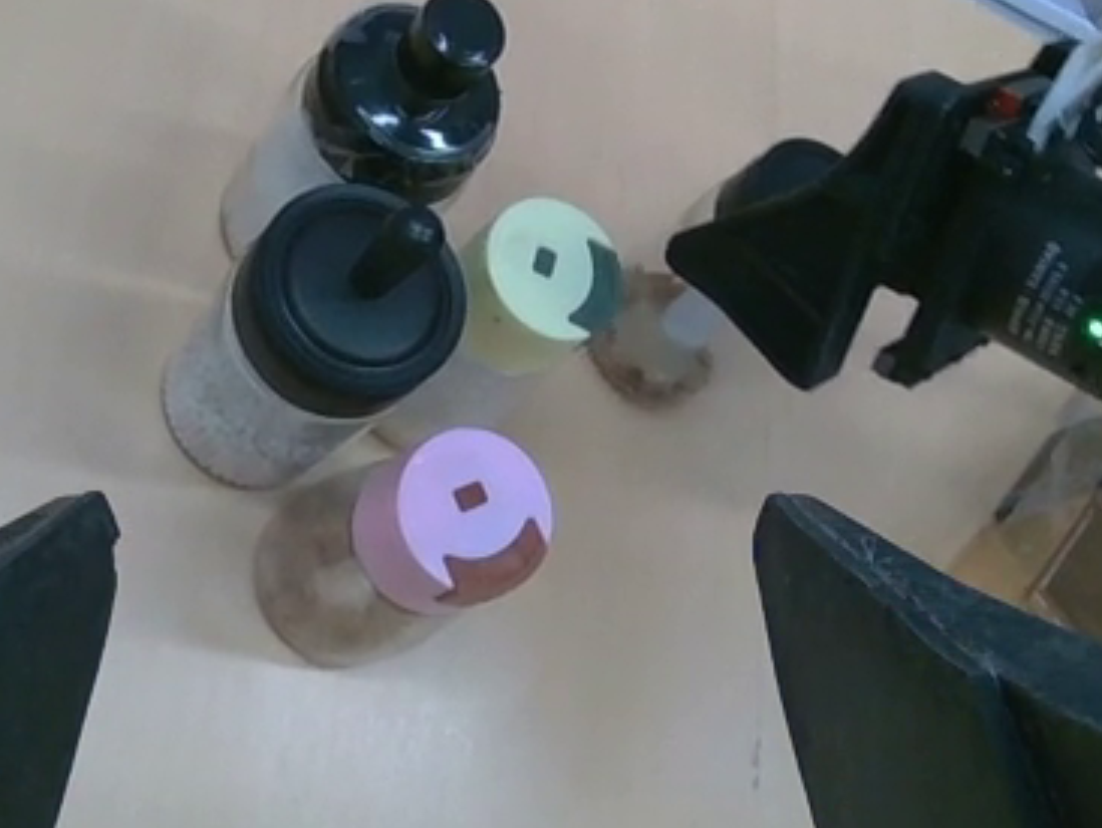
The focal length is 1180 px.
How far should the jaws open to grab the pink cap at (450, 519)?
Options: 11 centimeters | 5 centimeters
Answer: 5 centimeters
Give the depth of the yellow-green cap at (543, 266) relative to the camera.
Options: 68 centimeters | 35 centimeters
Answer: 35 centimeters
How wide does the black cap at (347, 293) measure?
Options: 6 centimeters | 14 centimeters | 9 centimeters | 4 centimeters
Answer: 6 centimeters
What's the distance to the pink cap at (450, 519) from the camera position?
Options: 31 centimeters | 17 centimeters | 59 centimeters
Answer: 31 centimeters
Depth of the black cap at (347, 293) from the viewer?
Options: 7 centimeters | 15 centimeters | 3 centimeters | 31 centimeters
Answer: 31 centimeters
